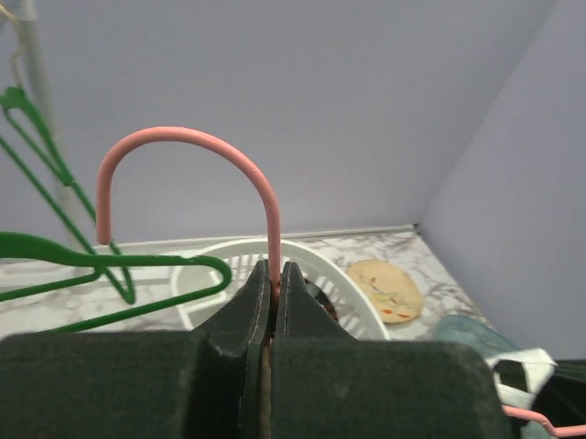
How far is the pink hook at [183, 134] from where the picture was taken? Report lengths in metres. Close to 0.096 metres.
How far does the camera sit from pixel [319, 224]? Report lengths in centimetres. Depth: 104.3 centimetres.
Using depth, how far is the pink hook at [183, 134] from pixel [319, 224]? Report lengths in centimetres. Just about 95.2 centimetres.
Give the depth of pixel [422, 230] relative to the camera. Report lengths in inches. The depth is 47.5 inches.
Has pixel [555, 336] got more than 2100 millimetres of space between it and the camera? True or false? false
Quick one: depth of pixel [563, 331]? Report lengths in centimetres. 82.5 centimetres or so.
